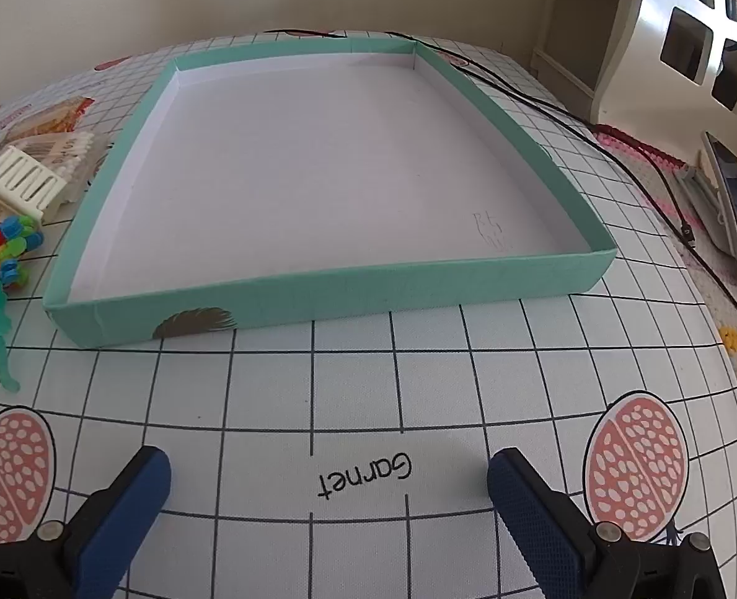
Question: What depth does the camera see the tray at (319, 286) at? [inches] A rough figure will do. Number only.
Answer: 5

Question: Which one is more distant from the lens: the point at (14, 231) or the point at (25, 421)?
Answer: point at (14, 231)

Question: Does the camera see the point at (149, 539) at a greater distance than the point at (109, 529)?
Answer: yep

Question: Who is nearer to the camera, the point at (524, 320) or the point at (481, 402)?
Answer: point at (481, 402)

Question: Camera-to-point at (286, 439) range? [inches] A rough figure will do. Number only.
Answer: 4

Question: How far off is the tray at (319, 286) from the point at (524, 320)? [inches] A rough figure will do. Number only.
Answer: 3

